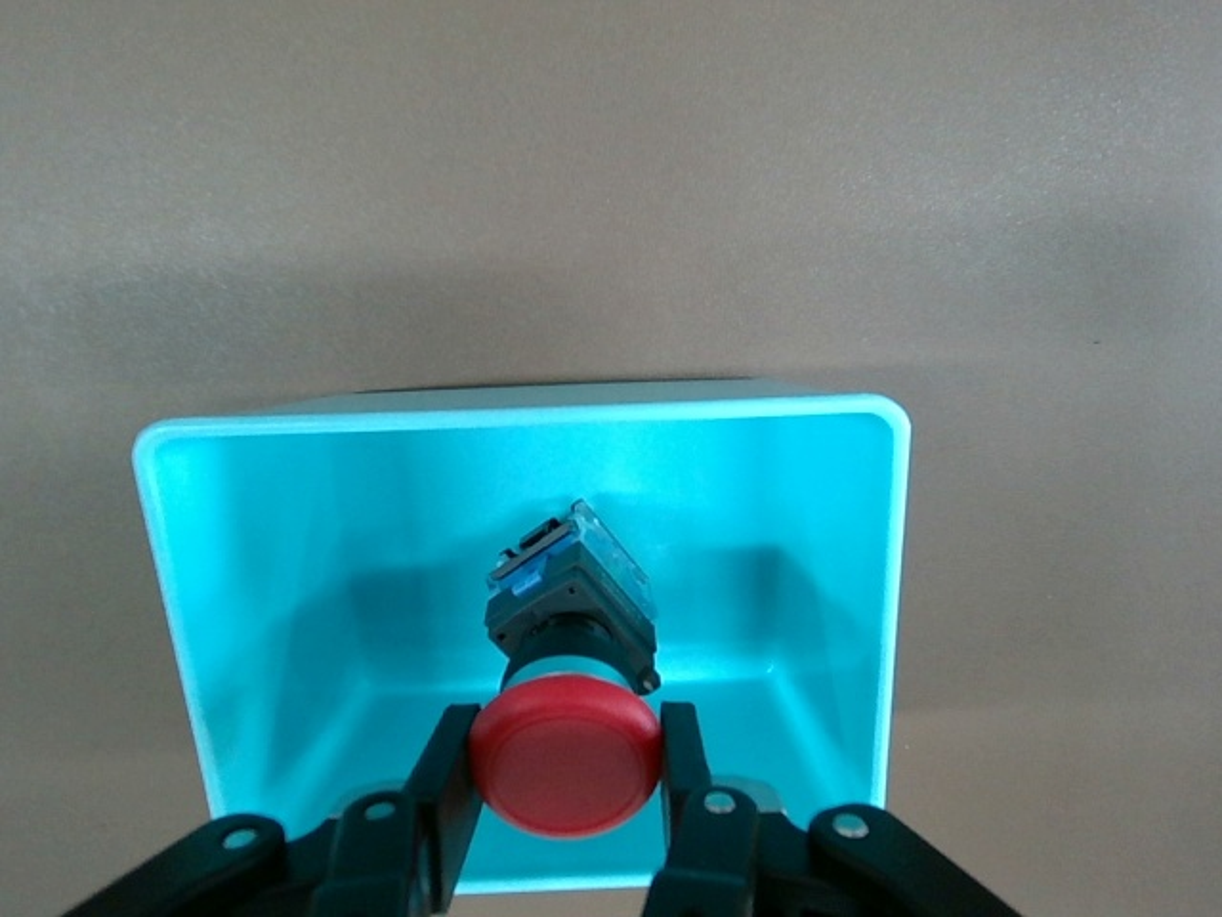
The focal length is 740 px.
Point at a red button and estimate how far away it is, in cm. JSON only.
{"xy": [566, 749], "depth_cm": 13.5}
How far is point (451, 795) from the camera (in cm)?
13.3
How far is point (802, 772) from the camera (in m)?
0.187
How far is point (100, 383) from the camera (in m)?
0.200
